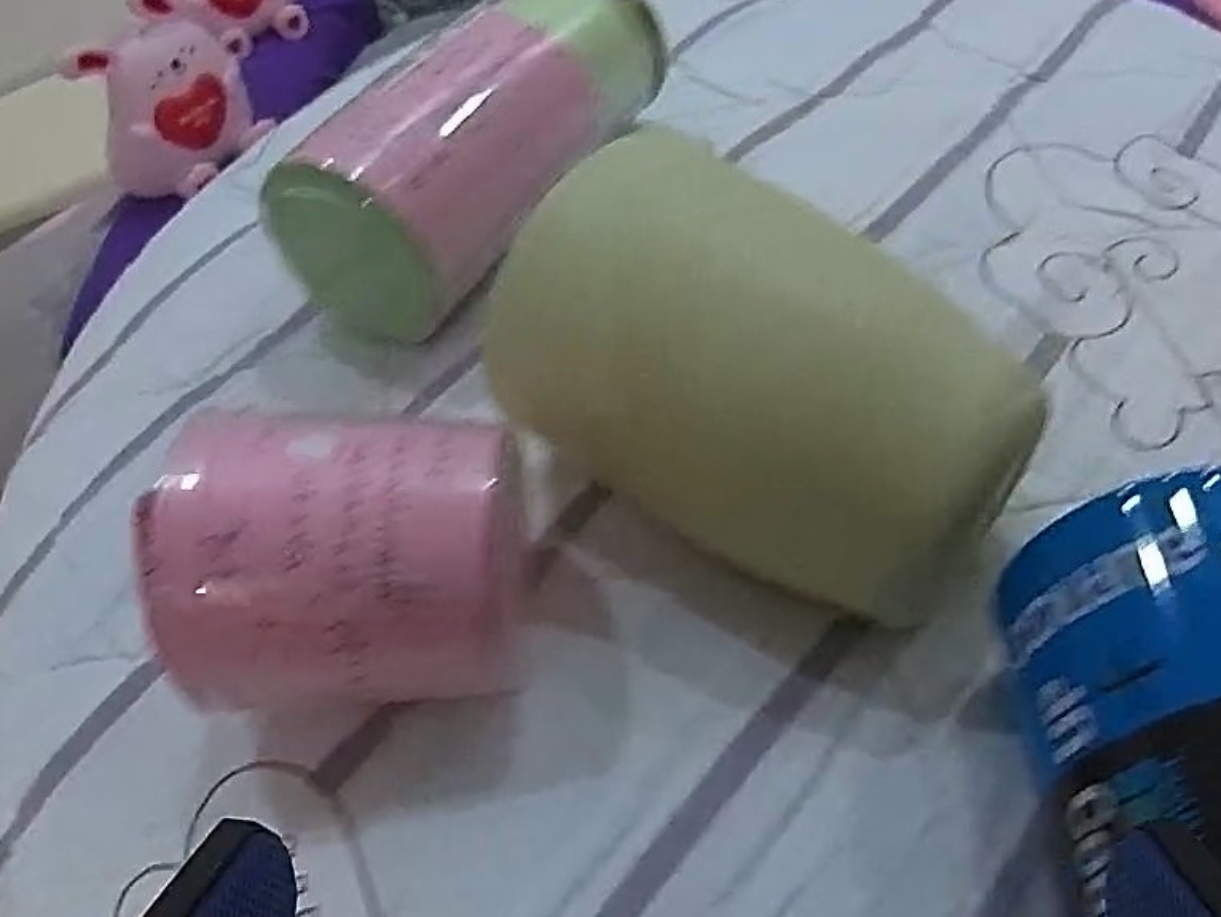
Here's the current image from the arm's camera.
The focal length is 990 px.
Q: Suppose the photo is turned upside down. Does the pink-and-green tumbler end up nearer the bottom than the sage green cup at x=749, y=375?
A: yes
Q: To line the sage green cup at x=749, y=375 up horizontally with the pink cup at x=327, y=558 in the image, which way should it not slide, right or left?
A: right
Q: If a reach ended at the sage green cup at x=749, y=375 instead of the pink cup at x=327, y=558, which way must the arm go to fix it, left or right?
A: left
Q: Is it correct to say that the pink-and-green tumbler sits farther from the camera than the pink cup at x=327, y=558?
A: yes
